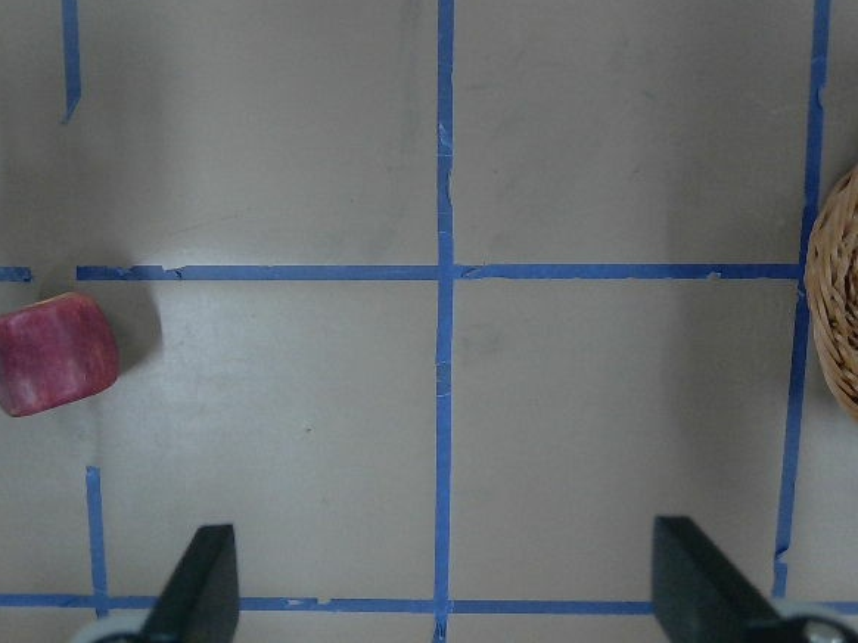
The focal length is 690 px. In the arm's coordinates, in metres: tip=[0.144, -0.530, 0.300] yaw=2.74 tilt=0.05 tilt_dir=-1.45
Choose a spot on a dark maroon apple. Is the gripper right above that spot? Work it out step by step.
Dark maroon apple: at (50, 351)
Where the gripper would land: (421, 346)
Gap right in the picture ≈ -0.217 m
Gap up in the picture ≈ 0.011 m
Picture right, in the arm's axes = (cos(yaw), sin(yaw)) = (cos(2.74), sin(2.74)) = (-0.920, 0.391)
Picture up, in the arm's axes = (-sin(yaw), cos(yaw)) = (-0.391, -0.920)
Move = gap right * picture right + gap up * picture up = -0.217 * (-0.920, 0.391) + 0.011 * (-0.391, -0.920) = (0.195, -0.095) m
Target = tip + move = (0.144, -0.530) + (0.195, -0.095) = (0.339, -0.625) m
Length of the move = sqrt(0.195^2 + (-0.095)^2) = 0.217 m
Lined up (within 0.02 m)? 0.217 >= 0.02, so no
